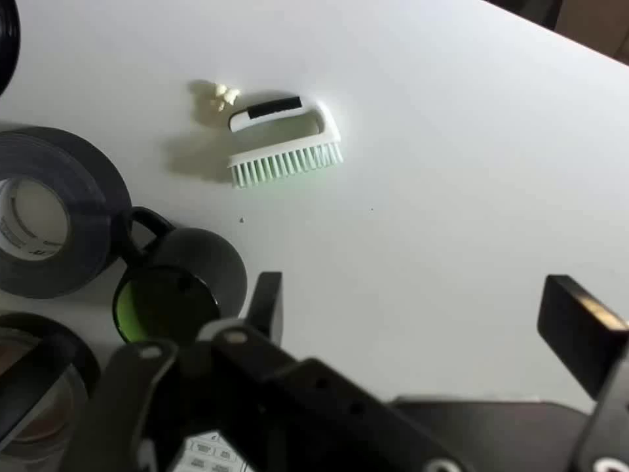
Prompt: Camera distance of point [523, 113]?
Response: 43 centimeters

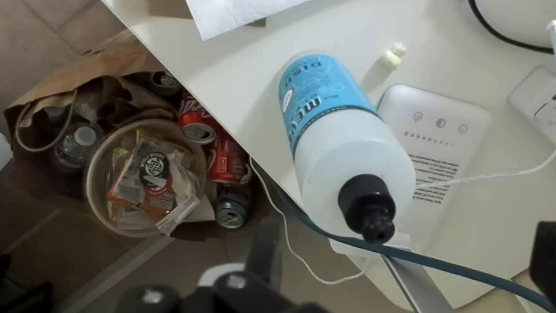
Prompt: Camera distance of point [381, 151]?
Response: 24 centimeters

